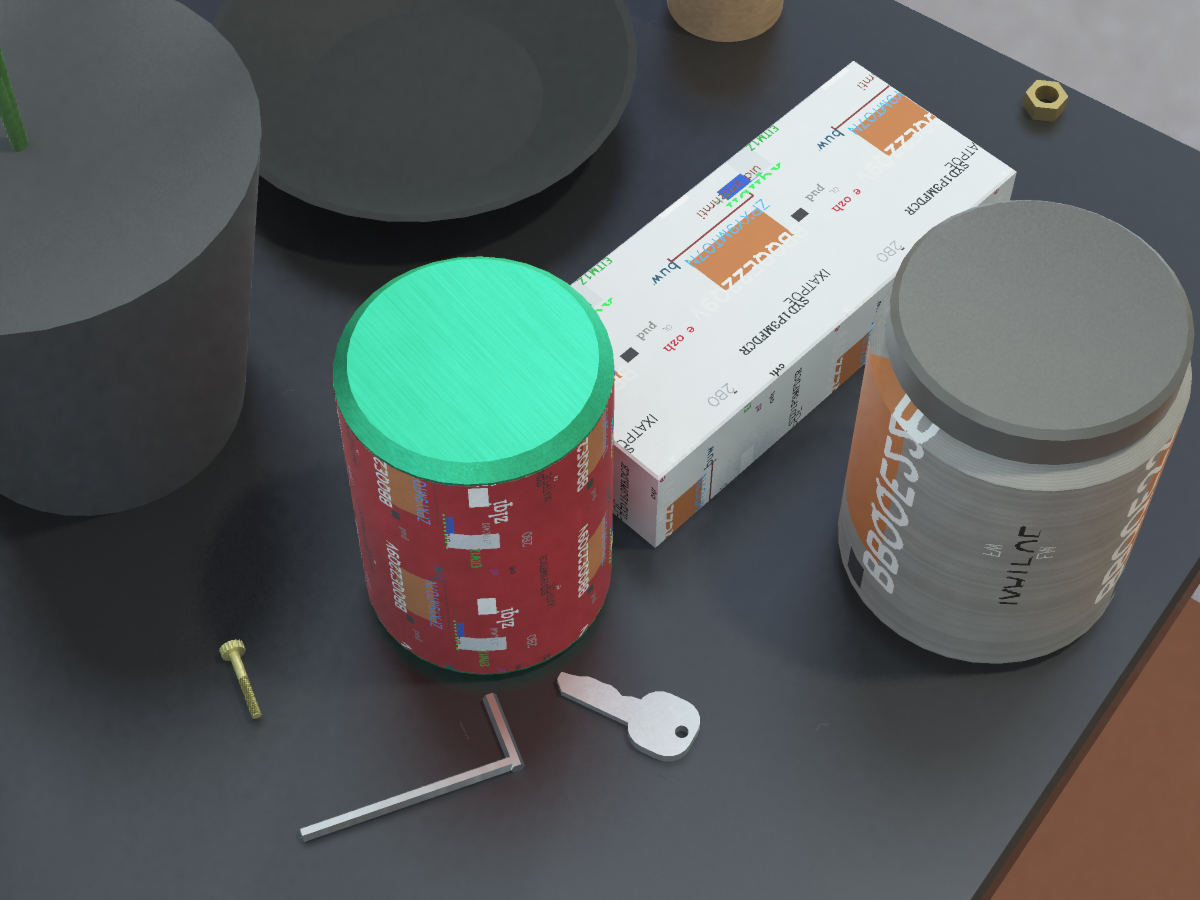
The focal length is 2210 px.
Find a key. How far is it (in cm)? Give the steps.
Location: (640, 715)
Edge pixels: (560, 674), (693, 741)
Span in the image = √((693 - 560)² + (741 - 674)²) = 149 px
Physical span ≈ 4.4 cm
Distance = focal length × physical span / span in the image = 2210 × 4.4 / 149 = 65.3 cm
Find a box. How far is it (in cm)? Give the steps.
Location: (768, 286)
Edge pixels: (685, 194), (846, 378)
Span in the image = √((846 - 685)² + (378 - 194)²) = 244 px
Physical span ≈ 7.7 cm
Distance = focal length × physical span / span in the image = 2210 × 7.7 / 244 = 69.7 cm
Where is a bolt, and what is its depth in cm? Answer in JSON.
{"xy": [234, 656], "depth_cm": 64.8}
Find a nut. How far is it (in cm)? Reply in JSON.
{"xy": [1046, 93], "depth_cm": 77.6}
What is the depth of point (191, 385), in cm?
64.0
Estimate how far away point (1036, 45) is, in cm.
123.5
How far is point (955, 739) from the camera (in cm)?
63.9
